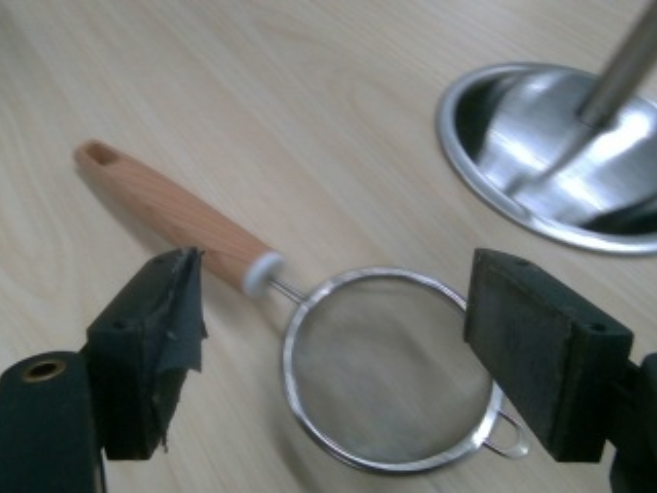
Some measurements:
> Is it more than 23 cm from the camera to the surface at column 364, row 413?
No
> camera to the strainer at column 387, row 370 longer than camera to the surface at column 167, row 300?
Yes
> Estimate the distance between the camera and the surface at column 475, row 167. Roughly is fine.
About 23 cm
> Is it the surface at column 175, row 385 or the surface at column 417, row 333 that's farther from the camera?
The surface at column 417, row 333
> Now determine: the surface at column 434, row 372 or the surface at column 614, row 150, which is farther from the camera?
The surface at column 614, row 150
